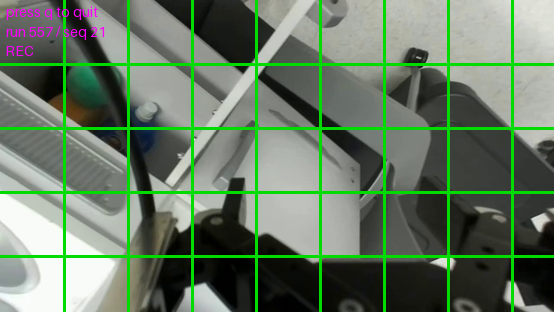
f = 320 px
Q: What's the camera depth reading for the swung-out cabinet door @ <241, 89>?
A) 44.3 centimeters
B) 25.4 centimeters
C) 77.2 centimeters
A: B
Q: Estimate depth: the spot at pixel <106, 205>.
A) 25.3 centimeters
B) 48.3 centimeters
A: A
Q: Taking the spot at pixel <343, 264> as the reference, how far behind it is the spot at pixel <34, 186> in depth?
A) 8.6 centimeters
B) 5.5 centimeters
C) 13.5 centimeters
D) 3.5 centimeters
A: C
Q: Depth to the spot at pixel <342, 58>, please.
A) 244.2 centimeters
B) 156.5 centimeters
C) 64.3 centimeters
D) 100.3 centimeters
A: D
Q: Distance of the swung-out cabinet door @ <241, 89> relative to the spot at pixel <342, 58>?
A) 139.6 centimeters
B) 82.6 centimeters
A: B
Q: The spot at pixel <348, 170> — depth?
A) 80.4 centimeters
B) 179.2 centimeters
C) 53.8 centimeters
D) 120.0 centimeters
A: C
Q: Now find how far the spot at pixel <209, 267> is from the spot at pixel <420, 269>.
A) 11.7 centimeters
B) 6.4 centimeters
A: B
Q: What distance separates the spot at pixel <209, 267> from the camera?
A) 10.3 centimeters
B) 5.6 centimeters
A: A
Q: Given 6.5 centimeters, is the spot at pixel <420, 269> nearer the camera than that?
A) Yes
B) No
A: B
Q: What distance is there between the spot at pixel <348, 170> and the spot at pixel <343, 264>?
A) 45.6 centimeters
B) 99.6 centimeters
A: A
